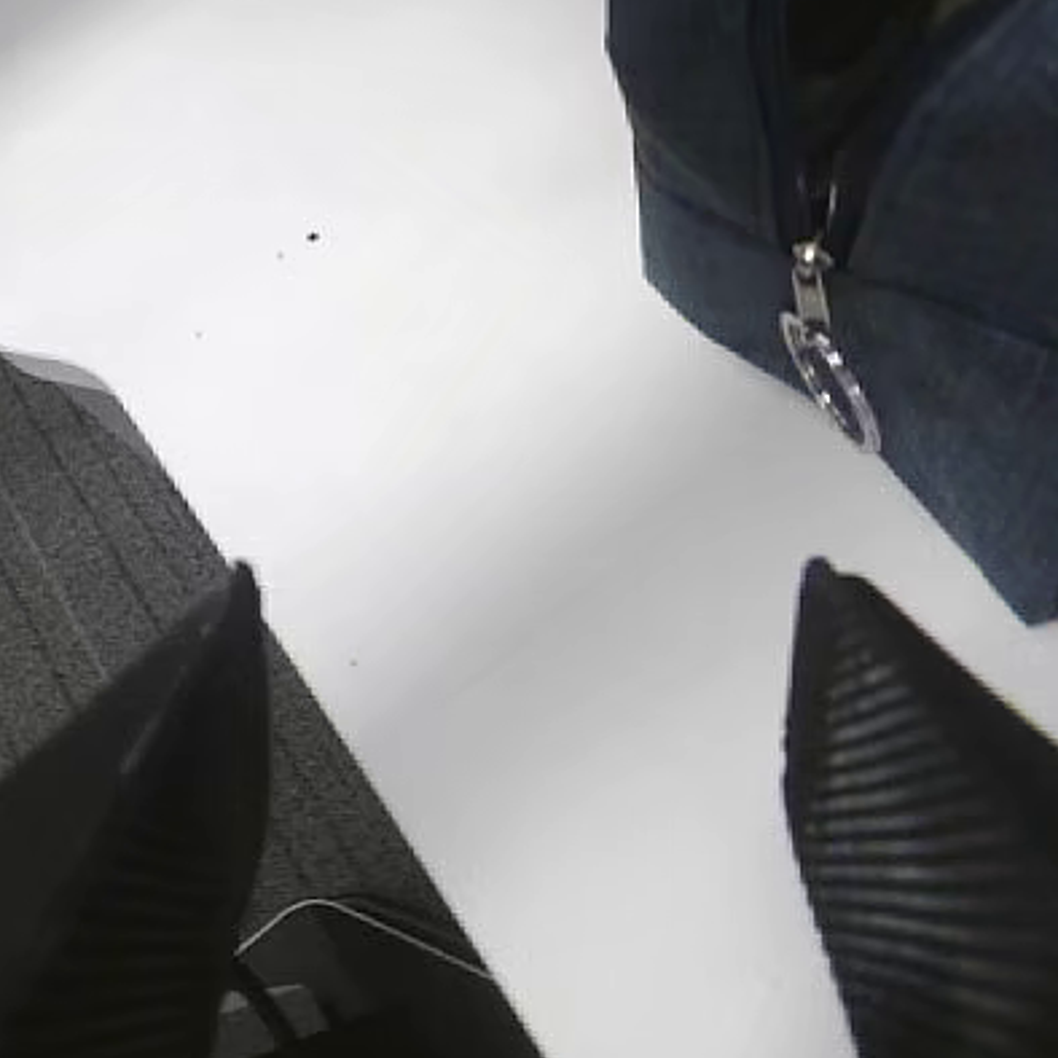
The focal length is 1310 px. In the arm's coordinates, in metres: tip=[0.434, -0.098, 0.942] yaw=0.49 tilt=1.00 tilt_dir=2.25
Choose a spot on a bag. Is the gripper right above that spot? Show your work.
Bag: at (1035, 200)
Spot straight below the gripper: (752, 935)
Gap right in the image ~ 0.062 m
Gap up in the image ~ 0.076 m
Image right, in the arm's axes = (cos(yaw), sin(yaw)) = (cos(0.49), sin(0.49)) = (0.882, 0.471)
Image up, in the arm's axes = (-sin(yaw), cos(yaw)) = (-0.471, 0.882)
Move = gap right * image right + gap up * image up = 0.062 * (0.882, 0.471) + 0.076 * (-0.471, 0.882) = (0.019, 0.096) m
Target = tip + move = (0.434, -0.098) + (0.019, 0.096) = (0.453, -0.002) m
Distance to move = sqrt(0.019**2 + 0.096**2) = 0.098 m
Lined up (within 0.02 m)? 0.098 >= 0.02, so no
